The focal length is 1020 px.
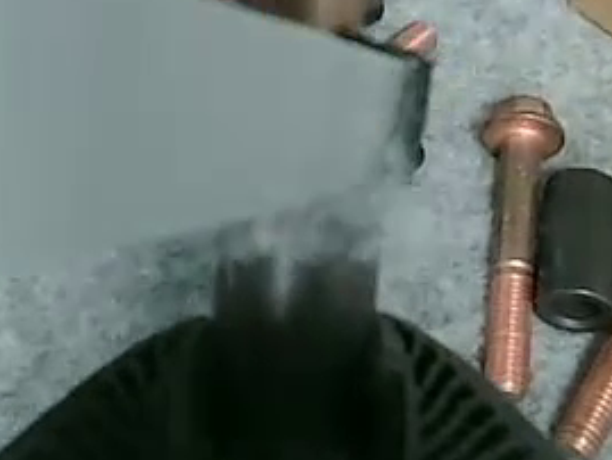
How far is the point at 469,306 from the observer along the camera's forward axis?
23.4cm

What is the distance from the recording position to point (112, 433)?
4.01 inches

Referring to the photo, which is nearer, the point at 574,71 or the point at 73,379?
the point at 73,379

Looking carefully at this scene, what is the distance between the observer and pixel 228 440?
0.115 metres

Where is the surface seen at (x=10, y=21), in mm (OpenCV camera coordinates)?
(-18, -13, 64)

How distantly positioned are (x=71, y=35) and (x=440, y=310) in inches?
6.85

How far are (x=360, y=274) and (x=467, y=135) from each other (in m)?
0.155

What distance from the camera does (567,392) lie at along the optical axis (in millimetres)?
223

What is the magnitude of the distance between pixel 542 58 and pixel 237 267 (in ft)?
0.605

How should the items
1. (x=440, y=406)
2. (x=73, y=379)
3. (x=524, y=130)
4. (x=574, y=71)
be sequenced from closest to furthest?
(x=440, y=406)
(x=73, y=379)
(x=524, y=130)
(x=574, y=71)

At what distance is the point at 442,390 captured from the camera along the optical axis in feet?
0.359

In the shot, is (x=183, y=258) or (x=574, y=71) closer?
(x=183, y=258)

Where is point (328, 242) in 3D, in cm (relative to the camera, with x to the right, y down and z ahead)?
(0.2, 0.1, 10.9)

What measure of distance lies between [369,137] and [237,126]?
0.024m

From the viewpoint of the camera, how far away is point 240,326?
113mm

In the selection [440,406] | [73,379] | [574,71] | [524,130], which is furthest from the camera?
[574,71]

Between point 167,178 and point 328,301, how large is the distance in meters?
0.037

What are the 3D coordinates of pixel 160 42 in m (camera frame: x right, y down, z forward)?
(-0.011, -0.014, 0.075)

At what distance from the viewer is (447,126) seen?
0.262 m

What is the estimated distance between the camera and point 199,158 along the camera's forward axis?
0.081m

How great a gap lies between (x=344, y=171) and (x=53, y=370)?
14.0 centimetres

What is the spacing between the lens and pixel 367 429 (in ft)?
0.381
